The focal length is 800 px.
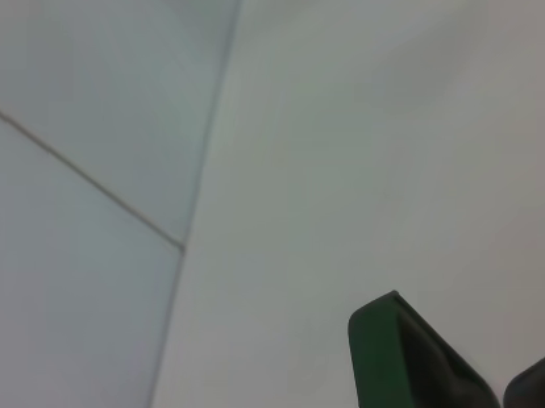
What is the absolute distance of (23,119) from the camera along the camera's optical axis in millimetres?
430

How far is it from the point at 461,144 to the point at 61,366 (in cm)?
22.7

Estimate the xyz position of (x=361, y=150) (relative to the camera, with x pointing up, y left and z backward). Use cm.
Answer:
(3.1, -5.0, -46.1)

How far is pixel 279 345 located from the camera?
0.418 m

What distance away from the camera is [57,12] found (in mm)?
481

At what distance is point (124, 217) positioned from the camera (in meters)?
0.471

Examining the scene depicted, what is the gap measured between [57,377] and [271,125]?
9.18 inches

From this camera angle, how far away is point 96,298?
0.432m

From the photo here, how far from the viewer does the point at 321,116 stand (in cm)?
51.2

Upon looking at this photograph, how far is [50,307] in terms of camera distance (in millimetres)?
405

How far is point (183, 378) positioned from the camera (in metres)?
0.455

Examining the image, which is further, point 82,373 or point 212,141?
point 212,141

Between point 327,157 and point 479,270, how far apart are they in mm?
153

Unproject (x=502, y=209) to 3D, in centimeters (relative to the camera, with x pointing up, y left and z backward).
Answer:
(-0.2, -9.9, -36.0)

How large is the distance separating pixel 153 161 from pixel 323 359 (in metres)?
0.183

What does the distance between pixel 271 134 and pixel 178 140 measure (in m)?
0.063

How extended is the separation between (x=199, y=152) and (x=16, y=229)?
0.588ft

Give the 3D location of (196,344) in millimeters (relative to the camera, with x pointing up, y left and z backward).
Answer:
(-81, 44, -465)

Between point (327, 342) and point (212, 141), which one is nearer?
point (327, 342)

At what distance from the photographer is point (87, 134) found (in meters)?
0.466
